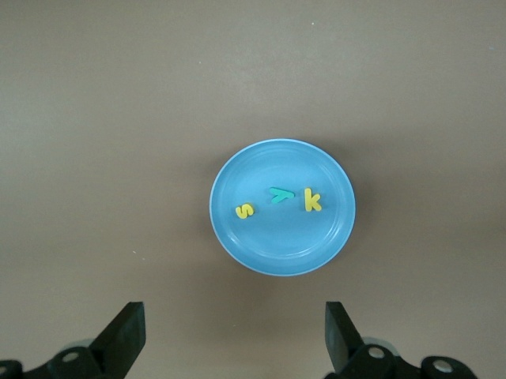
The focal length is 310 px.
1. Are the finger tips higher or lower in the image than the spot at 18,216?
lower
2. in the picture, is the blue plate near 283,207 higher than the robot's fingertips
yes
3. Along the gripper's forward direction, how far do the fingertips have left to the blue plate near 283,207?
around 10.7in
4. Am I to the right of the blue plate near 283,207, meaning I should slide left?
no
